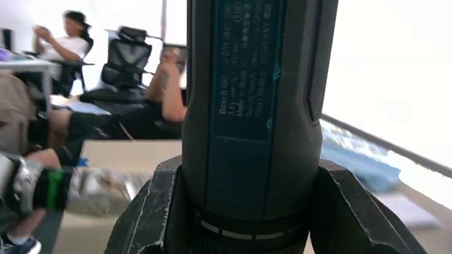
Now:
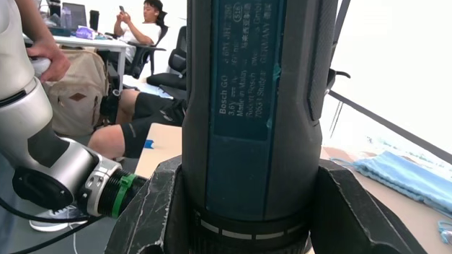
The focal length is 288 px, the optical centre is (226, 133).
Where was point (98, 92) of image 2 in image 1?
[22, 116]
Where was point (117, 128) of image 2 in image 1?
[50, 151]
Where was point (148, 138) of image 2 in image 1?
[82, 157]
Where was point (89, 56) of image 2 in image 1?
[5, 80]
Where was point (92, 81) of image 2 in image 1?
[13, 106]
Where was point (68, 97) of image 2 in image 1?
out of view
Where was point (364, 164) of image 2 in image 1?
hidden
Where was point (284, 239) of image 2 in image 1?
on the gripper
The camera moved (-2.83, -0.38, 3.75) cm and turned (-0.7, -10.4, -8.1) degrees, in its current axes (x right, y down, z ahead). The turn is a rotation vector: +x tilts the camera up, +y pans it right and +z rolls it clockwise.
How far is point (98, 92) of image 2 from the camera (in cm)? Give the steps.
Match in image 1: (22, 116)
Lens distortion: small
Without the rotation = (22, 116) rotated by (0.7, 10.4, 8.1) degrees = (96, 92)
Parallax in x = 96 - 98 = -2 px, too small to triangulate
Depth by eye ≈ 117.9 cm
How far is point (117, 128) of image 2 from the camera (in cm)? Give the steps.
Match in image 1: (50, 151)
Lens distortion: small
Without the rotation = (50, 151) rotated by (0.7, 10.4, 8.1) degrees = (115, 127)
Parallax in x = 115 - 117 = -2 px, too small to triangulate
Depth by eye ≈ 111.7 cm
